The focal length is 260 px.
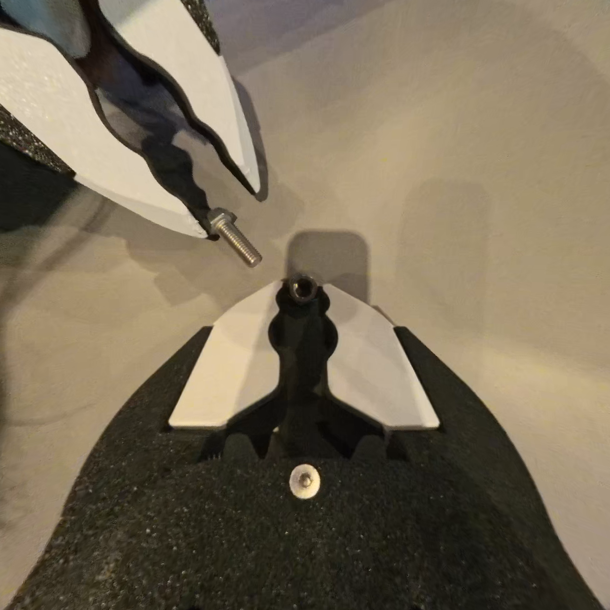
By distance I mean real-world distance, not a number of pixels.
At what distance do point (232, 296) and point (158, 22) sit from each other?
11.4 centimetres

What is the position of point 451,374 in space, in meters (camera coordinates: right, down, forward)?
(0.043, 0.020, 0.075)

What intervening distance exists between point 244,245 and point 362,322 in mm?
88

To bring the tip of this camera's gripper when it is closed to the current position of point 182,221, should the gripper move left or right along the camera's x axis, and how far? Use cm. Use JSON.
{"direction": "left", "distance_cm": 6.0}

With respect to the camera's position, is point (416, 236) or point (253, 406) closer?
point (253, 406)

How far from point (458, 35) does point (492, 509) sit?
29.7 centimetres

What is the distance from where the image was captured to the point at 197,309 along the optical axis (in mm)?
147

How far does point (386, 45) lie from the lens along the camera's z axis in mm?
194

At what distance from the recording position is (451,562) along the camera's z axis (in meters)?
0.04

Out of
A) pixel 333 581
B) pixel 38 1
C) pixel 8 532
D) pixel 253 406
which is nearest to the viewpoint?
pixel 333 581

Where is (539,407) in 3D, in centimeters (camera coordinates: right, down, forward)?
(12.3, 5.3, 13.4)

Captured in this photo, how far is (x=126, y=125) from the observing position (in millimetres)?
177

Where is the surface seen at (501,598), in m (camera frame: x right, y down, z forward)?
(0.028, 0.041, 0.036)

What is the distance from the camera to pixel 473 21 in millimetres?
199

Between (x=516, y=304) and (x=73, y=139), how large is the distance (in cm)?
22.2

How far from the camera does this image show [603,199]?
162 millimetres

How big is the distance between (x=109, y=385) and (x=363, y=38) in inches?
11.58

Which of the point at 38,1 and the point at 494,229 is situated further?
the point at 494,229

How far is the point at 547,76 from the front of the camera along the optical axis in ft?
0.61

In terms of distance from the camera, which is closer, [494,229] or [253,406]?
[253,406]

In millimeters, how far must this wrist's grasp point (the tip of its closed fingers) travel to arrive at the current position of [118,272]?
112

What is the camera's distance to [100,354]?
0.462 ft

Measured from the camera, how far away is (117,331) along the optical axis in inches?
5.66

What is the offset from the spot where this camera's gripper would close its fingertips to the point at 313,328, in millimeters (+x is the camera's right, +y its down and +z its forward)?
(5, 23, 1)

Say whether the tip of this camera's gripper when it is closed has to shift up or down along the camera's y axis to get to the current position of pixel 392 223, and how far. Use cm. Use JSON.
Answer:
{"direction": "up", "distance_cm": 4.1}

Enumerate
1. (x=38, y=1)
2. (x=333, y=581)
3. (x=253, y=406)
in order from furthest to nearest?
(x=38, y=1) → (x=253, y=406) → (x=333, y=581)

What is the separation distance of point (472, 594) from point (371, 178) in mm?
181
